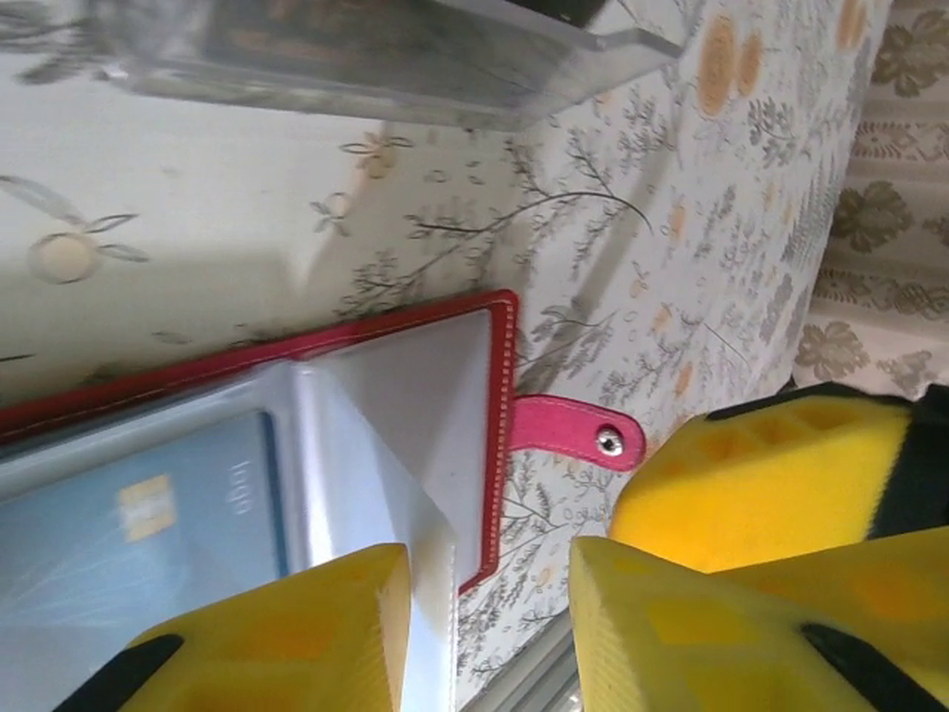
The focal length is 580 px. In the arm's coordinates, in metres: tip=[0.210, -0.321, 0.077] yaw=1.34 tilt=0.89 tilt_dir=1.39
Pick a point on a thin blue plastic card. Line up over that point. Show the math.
Thin blue plastic card: pixel (149, 512)
Where the gripper would land: (300, 457)
Error right in the image ≈ -0.031 m
Error up in the image ≈ 0.006 m, ignoring height (the point only appears below the landing spot because of the viewpoint)
Image right, in the arm's axes = (cos(yaw), sin(yaw)) = (cos(1.34), sin(1.34)) = (0.229, 0.973)
Image up, in the arm's axes = (-sin(yaw), cos(yaw)) = (-0.973, 0.229)
Move = error right · image right + error up · image up = -0.031 · (0.229, 0.973) + 0.006 · (-0.973, 0.229) = (-0.013, -0.029) m
Goal = tip + move = (0.210, -0.321) + (-0.013, -0.029) = (0.197, -0.350) m
Length of the move = √((-0.013)² + (-0.029)²) = 0.032 m
Already lined up (within 0.02 m)? 0.032 ≥ 0.02, so no
